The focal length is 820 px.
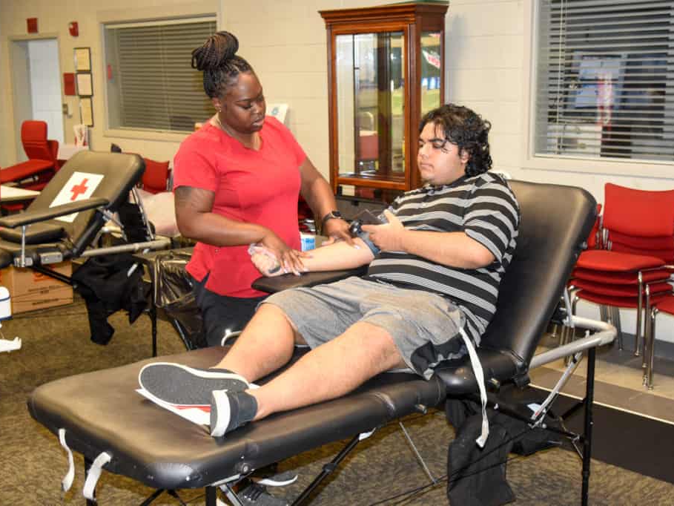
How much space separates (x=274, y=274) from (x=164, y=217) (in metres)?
2.38

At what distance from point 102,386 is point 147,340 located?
2.48 metres

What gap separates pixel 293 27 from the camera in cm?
564

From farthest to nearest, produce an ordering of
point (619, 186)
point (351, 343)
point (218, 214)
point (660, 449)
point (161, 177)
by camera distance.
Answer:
point (161, 177)
point (619, 186)
point (660, 449)
point (218, 214)
point (351, 343)

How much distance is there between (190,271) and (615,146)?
2.55m

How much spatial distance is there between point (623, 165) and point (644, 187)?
0.15m

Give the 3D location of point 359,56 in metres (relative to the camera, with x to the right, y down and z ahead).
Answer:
(0.13, -1.15, 4.79)

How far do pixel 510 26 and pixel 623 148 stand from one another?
0.88m

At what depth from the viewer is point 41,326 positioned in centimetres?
461

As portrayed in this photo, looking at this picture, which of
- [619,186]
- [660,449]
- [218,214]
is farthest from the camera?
[619,186]

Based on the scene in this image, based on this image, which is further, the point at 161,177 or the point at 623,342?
the point at 161,177

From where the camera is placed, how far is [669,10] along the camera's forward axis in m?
3.87

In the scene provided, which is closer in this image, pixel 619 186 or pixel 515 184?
pixel 515 184

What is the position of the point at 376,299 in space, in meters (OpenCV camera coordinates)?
(0.10, 0.12, 2.18)

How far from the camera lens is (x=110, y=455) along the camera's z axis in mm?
1623

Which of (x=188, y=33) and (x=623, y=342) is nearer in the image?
(x=623, y=342)

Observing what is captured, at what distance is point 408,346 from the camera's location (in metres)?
2.03

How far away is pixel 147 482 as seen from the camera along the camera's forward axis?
1.53 metres

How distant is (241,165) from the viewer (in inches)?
92.9

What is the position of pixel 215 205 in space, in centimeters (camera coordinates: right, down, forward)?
(-36, -14, 241)

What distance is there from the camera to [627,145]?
4.12 meters

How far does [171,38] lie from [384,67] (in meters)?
2.95

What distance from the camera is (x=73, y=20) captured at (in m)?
7.93
